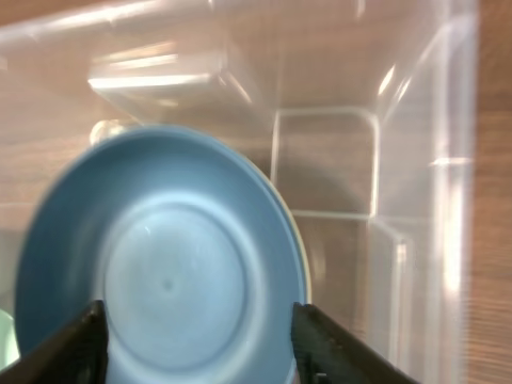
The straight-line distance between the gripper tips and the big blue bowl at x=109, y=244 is eight inches.
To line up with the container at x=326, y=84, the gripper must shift right.
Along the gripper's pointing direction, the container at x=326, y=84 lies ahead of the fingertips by eight inches.
